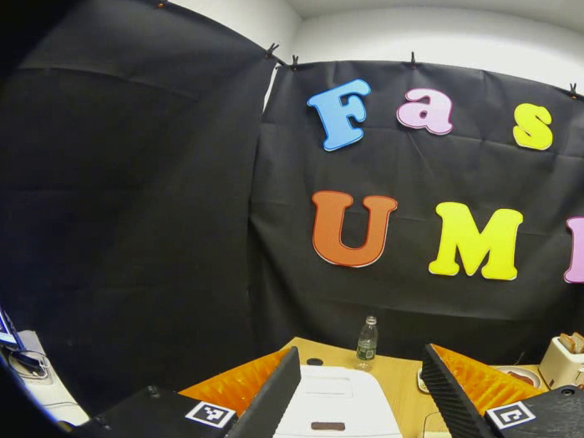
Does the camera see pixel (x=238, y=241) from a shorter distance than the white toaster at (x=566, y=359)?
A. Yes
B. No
B
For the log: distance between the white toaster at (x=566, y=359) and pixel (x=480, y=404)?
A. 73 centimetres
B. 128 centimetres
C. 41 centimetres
A
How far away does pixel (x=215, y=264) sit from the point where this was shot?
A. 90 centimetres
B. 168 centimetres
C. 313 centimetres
A
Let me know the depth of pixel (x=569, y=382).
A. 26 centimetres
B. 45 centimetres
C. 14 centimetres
A
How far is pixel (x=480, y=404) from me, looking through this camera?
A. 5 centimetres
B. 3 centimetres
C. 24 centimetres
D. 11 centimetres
A
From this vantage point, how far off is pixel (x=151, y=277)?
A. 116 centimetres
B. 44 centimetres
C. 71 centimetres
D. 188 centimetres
C
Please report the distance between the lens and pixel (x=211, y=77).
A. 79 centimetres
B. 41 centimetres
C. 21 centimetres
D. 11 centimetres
A
